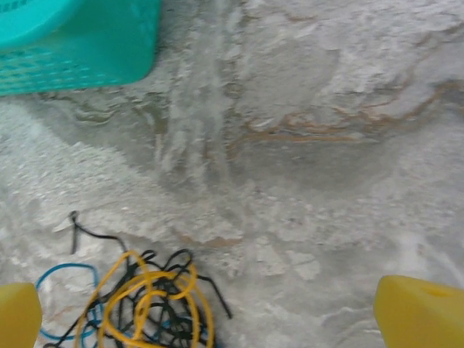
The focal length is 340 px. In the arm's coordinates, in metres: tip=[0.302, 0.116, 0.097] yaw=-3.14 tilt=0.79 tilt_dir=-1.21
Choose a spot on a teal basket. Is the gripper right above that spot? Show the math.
Teal basket: pixel (16, 24)
Where the gripper would land: (263, 282)
Gap right in the picture ≈ -0.055 m
Gap up in the picture ≈ 0.084 m
Picture right, in the arm's axes = (cos(yaw), sin(yaw)) = (cos(-3.14), sin(-3.14)) = (-1.000, -0.002)
Picture up, in the arm's axes = (-sin(yaw), cos(yaw)) = (0.002, -1.000)
Move = gap right · picture right + gap up · picture up = -0.055 · (-1.000, -0.002) + 0.084 · (0.002, -1.000) = (0.055, -0.084) m
Goal = tip + move = (0.302, 0.116) + (0.055, -0.084) = (0.357, 0.032) m
Length of the move = √(0.055² + (-0.084)²) = 0.100 m
Lined up (within 0.02 m)? 0.100 ≥ 0.02, so no
